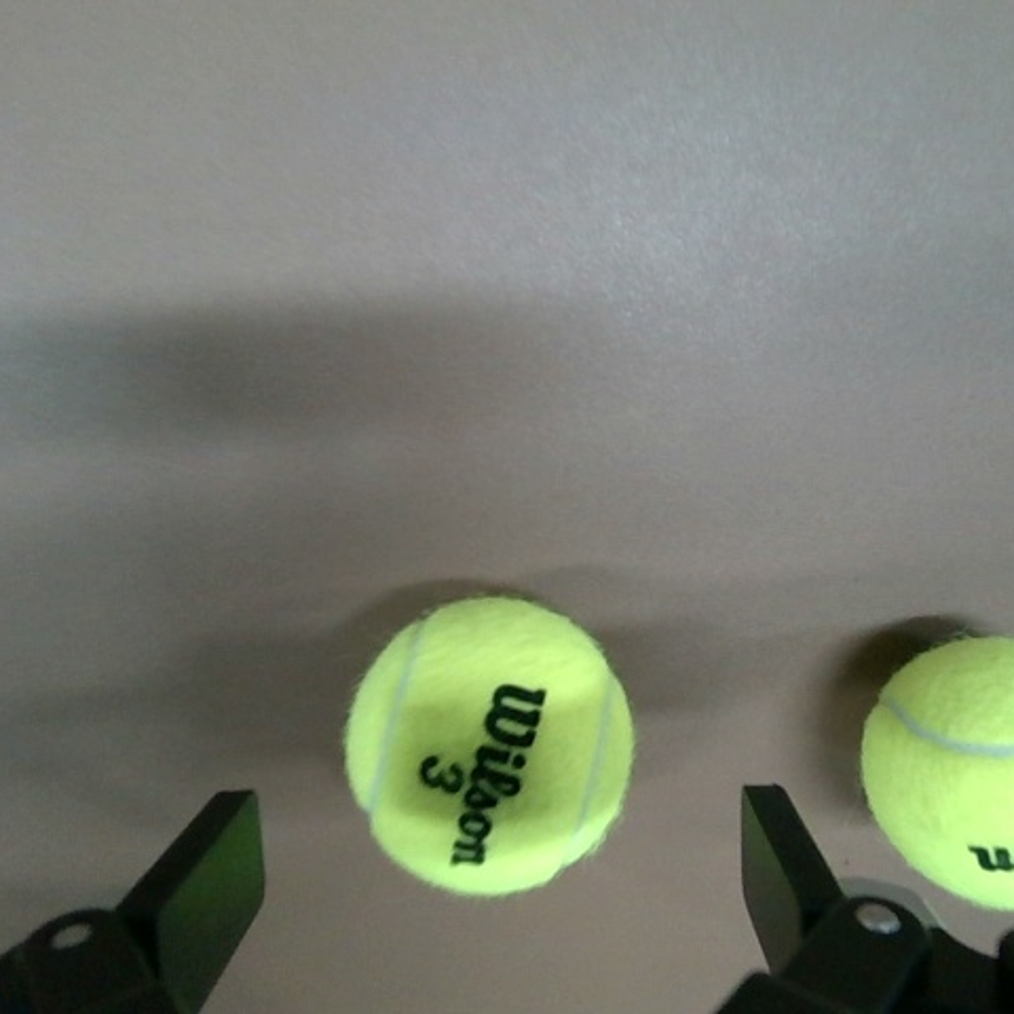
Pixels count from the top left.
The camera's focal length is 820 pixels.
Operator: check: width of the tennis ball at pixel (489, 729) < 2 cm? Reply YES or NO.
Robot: NO
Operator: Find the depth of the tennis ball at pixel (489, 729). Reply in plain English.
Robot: That's 16.4 cm.
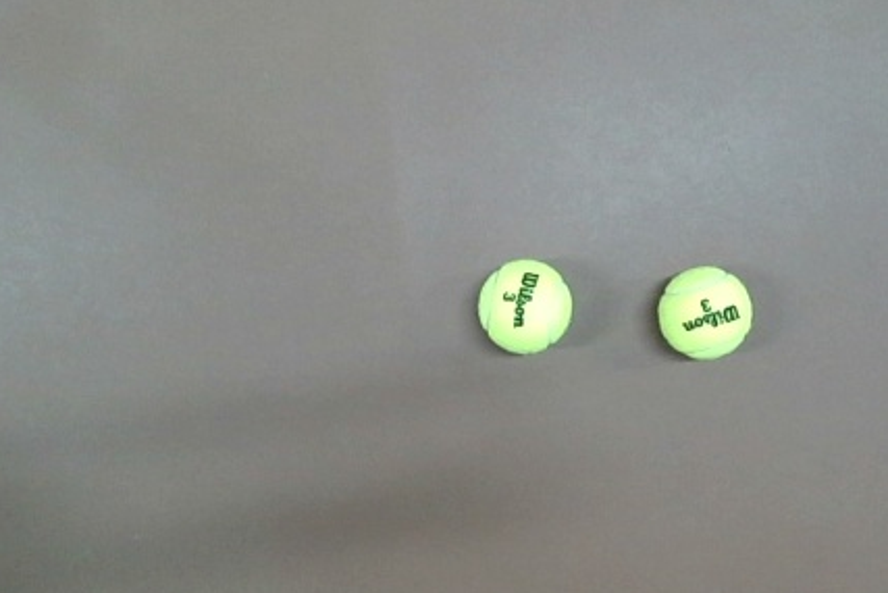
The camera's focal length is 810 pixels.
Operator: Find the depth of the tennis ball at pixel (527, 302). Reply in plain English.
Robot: That's 56.7 cm.
